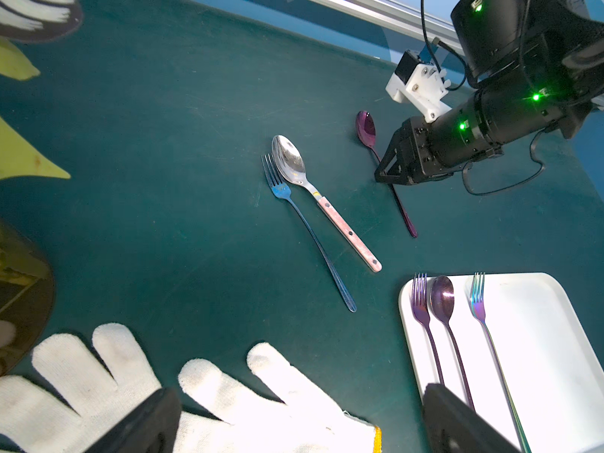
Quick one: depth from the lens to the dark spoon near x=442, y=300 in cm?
About 30.9 centimetres

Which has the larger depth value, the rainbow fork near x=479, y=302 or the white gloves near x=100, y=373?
The rainbow fork

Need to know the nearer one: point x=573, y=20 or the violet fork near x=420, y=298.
Point x=573, y=20

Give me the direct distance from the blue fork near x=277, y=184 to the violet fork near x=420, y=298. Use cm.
About 22.5 centimetres

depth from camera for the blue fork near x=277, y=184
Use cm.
About 32.8 centimetres

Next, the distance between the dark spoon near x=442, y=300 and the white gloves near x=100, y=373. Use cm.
About 35.6 centimetres

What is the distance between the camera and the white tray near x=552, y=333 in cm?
About 35.7 centimetres

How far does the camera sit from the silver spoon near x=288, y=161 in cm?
About 33.3 centimetres

